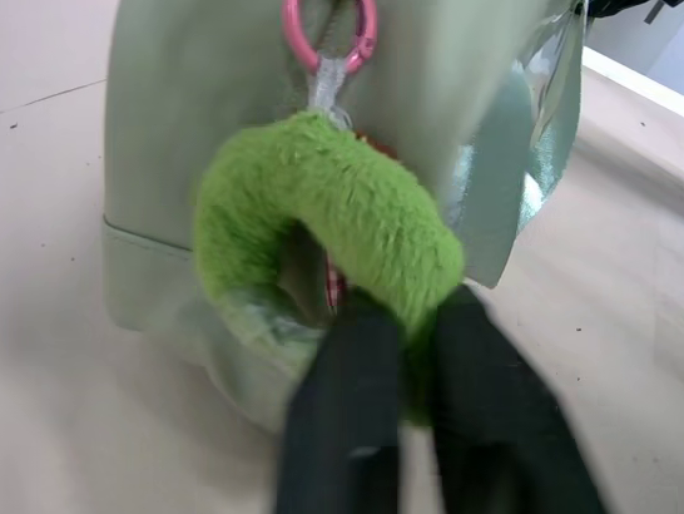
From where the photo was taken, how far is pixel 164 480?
6.37 inches

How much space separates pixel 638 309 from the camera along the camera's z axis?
0.29 metres

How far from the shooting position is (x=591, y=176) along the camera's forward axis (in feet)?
1.30

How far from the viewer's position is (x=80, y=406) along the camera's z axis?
170 mm

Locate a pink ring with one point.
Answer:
(330, 21)

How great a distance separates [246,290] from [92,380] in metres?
0.12

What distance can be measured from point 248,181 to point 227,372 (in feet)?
0.22

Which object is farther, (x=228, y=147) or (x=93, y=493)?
(x=93, y=493)

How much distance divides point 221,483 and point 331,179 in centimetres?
13.2

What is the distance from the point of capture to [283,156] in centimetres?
8.0

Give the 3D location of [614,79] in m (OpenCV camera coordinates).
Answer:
(0.337, -0.220, 0.597)

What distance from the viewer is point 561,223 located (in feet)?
1.10

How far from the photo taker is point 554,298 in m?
0.28

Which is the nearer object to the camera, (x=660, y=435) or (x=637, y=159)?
(x=660, y=435)

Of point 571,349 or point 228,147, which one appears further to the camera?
point 571,349

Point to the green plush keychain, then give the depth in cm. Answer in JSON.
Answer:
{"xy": [332, 203], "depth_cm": 7.6}

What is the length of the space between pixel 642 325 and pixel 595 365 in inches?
2.30

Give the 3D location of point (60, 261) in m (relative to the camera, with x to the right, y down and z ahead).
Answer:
(-0.116, 0.002, 0.206)

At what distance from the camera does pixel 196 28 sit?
9.8 cm
